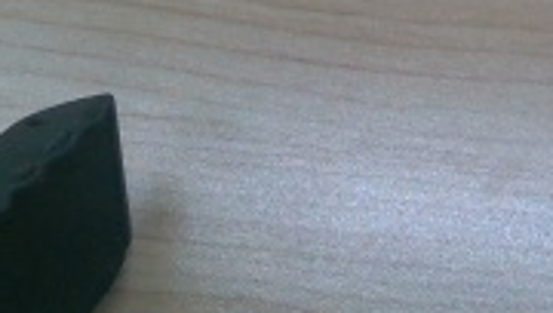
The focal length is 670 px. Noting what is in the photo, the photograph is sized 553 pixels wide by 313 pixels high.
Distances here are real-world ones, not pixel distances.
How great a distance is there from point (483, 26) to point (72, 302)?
78 millimetres

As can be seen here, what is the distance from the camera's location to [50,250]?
74 millimetres

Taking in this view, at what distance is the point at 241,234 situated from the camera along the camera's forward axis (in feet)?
0.348

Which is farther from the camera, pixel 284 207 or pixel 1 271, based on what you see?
pixel 284 207

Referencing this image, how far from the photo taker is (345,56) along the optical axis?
0.114 meters

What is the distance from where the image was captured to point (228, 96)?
0.377ft

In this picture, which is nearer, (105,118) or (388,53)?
(105,118)

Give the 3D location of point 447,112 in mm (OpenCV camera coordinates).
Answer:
(28, -7, 108)

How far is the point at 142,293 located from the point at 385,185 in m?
0.040

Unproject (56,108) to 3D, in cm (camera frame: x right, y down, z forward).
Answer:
(-2.6, -0.6, 8.5)

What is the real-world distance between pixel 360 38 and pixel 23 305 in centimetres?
6.9

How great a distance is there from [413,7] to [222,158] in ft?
0.140

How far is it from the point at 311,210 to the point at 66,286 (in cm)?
4.0

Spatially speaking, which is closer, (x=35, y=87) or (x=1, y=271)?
(x=1, y=271)

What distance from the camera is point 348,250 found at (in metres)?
0.103

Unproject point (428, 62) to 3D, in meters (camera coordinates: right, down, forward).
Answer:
(0.026, -0.016, 0.112)

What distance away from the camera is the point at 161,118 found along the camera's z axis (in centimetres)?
11.5

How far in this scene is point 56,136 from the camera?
0.249 ft

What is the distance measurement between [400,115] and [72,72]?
5.7cm

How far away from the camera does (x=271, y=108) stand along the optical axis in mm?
113

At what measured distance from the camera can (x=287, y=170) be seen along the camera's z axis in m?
0.109
